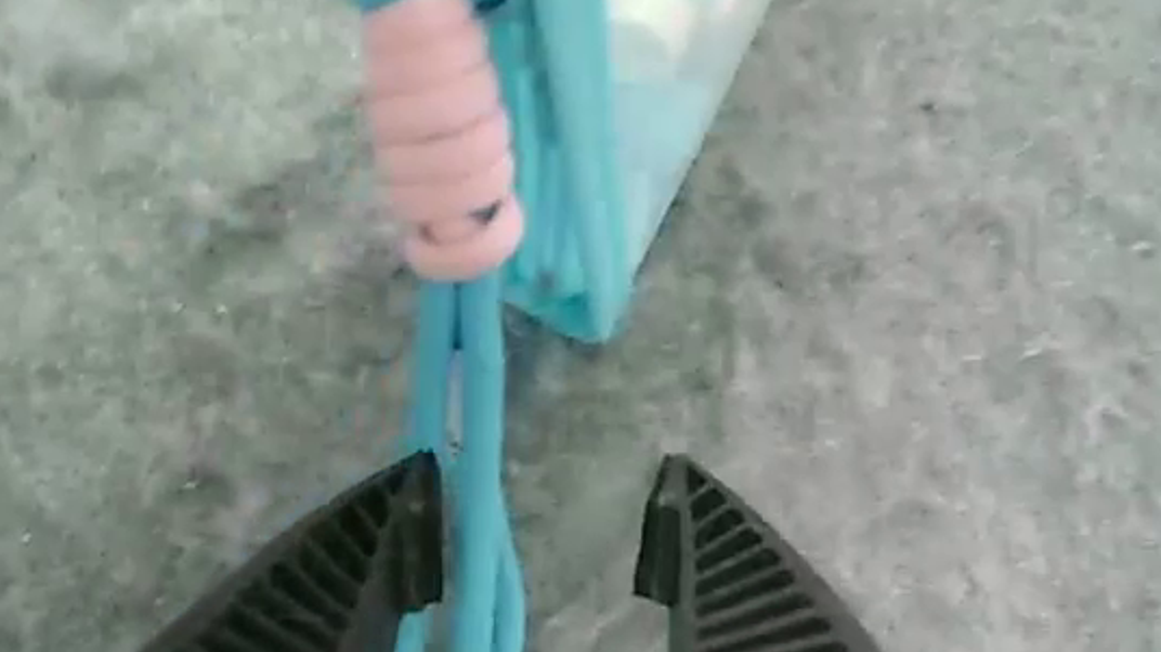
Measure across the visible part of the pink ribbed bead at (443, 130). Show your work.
Physical span ≈ 1.6 cm
Edges: (373, 146), (505, 117)
Span in the image = √((505 - 373)² + (146 - 117)²) = 135 px
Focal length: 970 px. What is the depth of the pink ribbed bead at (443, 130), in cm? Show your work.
Distance = focal length · physical span / span in the image = 970 · 1.6 / 135 = 11.5 cm
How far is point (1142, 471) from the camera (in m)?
0.231
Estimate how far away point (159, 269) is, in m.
0.168
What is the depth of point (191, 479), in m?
0.161
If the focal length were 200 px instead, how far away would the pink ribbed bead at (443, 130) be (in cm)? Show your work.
Distance = focal length · physical span / span in the image = 200 · 1.6 / 135 = 2.4 cm
